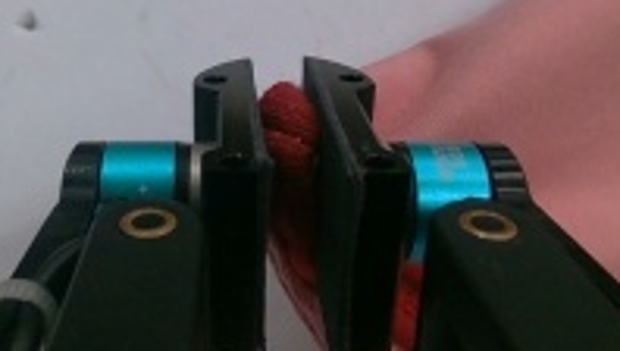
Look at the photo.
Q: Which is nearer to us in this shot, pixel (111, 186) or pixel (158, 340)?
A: pixel (158, 340)
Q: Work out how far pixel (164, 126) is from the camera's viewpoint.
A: 0.167 m
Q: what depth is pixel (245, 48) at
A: 0.184 m
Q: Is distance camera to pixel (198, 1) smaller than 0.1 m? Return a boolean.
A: false
